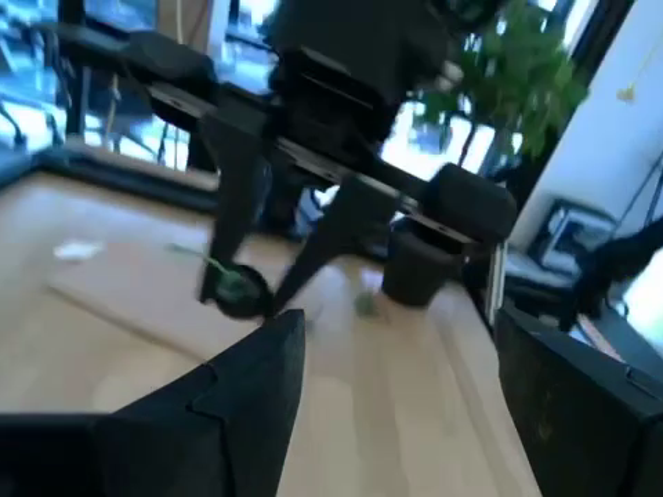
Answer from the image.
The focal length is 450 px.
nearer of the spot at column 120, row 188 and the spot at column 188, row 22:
The spot at column 120, row 188.
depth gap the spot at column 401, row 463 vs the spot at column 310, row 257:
19.9 cm.
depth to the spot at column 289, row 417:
9.6 cm.
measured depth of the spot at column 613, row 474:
5.9 cm.
